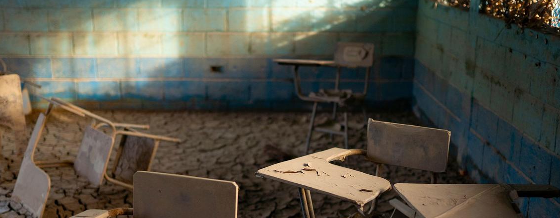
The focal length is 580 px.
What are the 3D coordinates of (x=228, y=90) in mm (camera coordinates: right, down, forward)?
(-565, -201, 6316)

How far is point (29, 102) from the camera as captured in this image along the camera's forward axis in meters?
6.14

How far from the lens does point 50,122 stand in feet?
19.1

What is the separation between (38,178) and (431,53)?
3593 mm

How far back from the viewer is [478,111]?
4.15m

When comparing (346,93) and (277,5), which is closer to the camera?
(346,93)

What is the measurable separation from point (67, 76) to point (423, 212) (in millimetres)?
5114

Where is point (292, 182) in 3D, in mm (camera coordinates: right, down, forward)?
(52, 295, 2315)

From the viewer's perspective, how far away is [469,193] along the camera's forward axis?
2216 mm

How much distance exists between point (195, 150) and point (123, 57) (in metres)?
1.76

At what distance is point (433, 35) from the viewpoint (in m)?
5.36

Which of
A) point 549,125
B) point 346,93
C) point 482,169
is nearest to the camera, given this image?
point 549,125

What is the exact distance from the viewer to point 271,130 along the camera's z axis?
5640mm

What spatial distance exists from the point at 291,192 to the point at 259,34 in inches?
98.6

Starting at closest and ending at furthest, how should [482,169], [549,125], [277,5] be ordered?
[549,125] < [482,169] < [277,5]

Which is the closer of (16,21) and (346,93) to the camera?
(346,93)

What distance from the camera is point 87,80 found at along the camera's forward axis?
6.25 meters

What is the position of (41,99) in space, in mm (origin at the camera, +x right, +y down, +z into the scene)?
(-2629, -104, 6374)

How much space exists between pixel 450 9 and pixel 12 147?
393cm

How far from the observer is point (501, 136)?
375 cm

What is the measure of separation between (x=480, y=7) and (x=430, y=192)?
2317 millimetres

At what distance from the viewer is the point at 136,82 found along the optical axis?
6281 millimetres

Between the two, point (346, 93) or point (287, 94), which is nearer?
point (346, 93)
